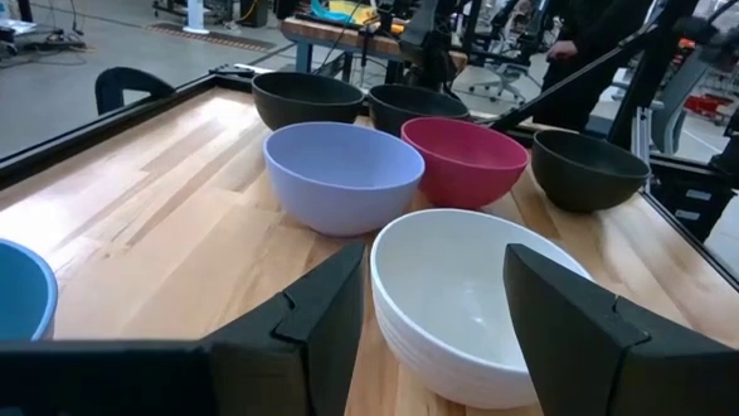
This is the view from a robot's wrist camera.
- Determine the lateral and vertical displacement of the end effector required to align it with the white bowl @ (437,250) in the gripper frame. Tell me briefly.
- It's 0.6 in to the right and 3.9 in down.
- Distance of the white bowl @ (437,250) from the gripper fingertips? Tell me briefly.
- Around 8.6 in, I'd say.
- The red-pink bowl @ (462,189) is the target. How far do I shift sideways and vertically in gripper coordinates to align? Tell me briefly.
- You'd move 2.0 in to the right and 3.6 in down.
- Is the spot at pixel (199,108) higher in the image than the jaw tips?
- Yes.
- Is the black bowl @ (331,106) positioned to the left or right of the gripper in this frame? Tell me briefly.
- Left, as far as I can tell.
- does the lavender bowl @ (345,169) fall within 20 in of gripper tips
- yes
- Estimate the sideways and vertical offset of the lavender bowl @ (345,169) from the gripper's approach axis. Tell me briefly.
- Go 3.1 in to the left and 3.0 in down.
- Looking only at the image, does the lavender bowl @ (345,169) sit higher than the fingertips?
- Yes.
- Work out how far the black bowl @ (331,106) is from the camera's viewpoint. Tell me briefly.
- 20.3 in.
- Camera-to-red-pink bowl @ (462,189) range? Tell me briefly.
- Its depth is about 17.4 in.
